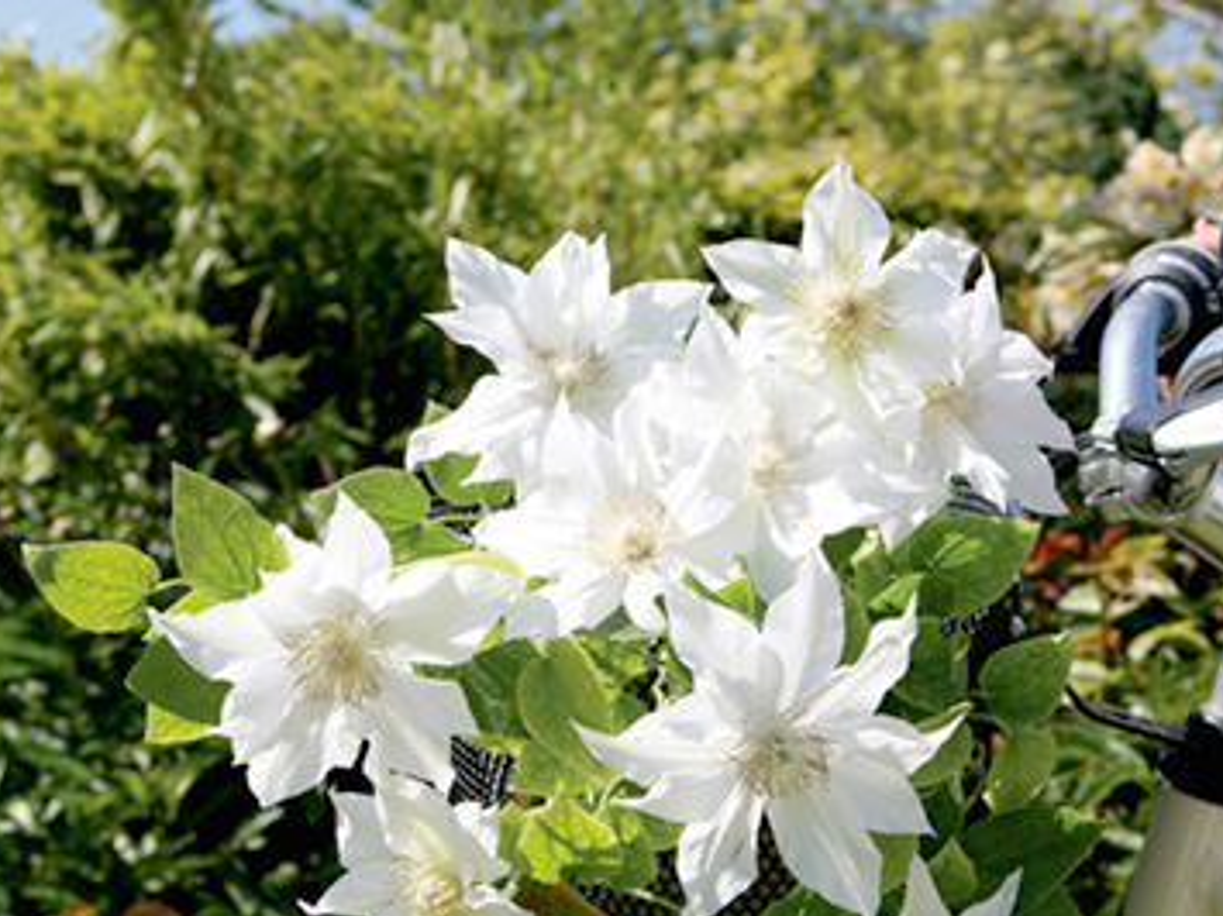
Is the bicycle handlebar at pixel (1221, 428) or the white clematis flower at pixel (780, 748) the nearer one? the white clematis flower
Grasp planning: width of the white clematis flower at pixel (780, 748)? ~12.4 centimetres
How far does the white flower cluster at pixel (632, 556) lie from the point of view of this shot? ~96.0 centimetres
